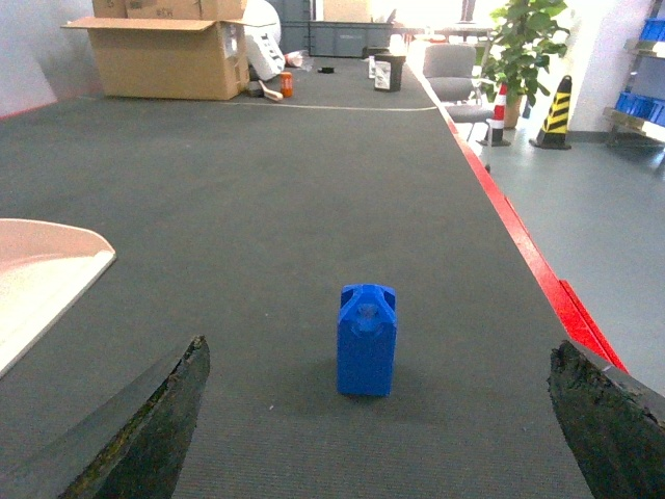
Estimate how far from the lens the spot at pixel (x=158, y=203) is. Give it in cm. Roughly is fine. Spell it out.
seventy centimetres
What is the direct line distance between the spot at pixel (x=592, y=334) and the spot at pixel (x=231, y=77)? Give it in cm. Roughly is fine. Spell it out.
one hundred forty-five centimetres
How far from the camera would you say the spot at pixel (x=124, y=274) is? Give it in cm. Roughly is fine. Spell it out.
fifty-one centimetres
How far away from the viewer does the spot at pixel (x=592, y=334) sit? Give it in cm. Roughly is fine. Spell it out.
forty-one centimetres
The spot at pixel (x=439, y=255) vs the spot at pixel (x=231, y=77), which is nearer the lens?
the spot at pixel (x=439, y=255)
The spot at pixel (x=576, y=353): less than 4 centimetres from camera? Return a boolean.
false
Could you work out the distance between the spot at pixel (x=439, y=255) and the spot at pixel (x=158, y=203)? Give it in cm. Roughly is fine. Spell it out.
forty-seven centimetres
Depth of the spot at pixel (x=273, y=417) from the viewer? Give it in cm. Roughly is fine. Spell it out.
thirty-three centimetres
